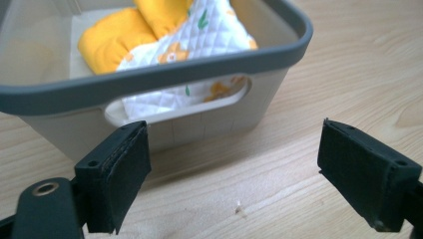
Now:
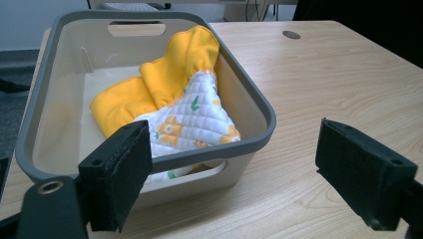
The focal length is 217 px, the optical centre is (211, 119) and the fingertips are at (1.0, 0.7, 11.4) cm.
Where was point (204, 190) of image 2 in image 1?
[219, 131]
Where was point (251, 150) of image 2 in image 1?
[282, 65]
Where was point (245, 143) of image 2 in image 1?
[273, 52]
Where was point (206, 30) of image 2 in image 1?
out of view
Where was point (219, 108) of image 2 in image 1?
[235, 19]
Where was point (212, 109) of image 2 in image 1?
[226, 20]
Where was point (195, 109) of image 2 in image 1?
[204, 25]
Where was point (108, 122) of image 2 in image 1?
[98, 58]
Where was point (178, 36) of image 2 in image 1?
out of view
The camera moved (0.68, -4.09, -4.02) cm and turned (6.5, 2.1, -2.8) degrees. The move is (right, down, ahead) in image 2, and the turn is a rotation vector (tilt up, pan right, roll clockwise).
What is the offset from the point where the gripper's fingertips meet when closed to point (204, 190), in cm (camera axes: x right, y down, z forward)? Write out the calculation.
Same point in image 1: (219, 131)
Lens distortion: small
Corrected for the turn = (219, 131) rotated by (-6.5, -2.1, 2.8) degrees = (210, 156)
Disparity in y = 156 - 190 = -34 px
Pixels from centre = 156 - 119 = 37 px
Depth = (focal length * move down - pixels from centre * move ahead) / disparity = (217 * (-4.09) - 37 * (-4.02)) / (-34) = (-887.53 - (-148.74)) / (-34) = -738.79 / (-34) = 21.7 cm
Right of the camera = (x - centre x) * depth / focal length = (204 - 211) * 21.7 / 217 = -0.7 cm
Down from the camera = (y - centre y) * depth / focal length = (190 - 119) * 21.7 / 217 = 7.1 cm
From the fingertips = (right, down, depth) - fingertips = (-0.7, 7.1, 21.7) - (1.0, 0.7, 11.4) = (-1.7, 6.4, 10.3) cm
Would closing now pinch that exact spot? no
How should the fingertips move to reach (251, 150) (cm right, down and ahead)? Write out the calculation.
Same point in image 1: (282, 65)
Lens distortion: small
Corrected for the turn = (282, 65) rotated by (-6.5, -2.1, 2.8) degrees = (274, 94)
Disparity in y = 94 - 150 = -56 px
Pixels from centre = 94 - 119 = -25 px
Depth = (focal length * move down - pixels from centre * move ahead) / disparity = (217 * (-4.09) - (-25) * (-4.02)) / (-56) = (-887.53 - 100.5) / (-56) = -988.03 / (-56) = 17.6 cm
Right of the camera = (x - centre x) * depth / focal length = (251 - 211) * 17.6 / 217 = 3.2 cm
Down from the camera = (y - centre y) * depth / focal length = (150 - 119) * 17.6 / 217 = 2.5 cm
From the fingertips = (right, down, depth) - fingertips = (3.2, 2.5, 17.6) - (1.0, 0.7, 11.4) = (2.2, 1.8, 6.2) cm
Would closing now pinch that exact spot? no
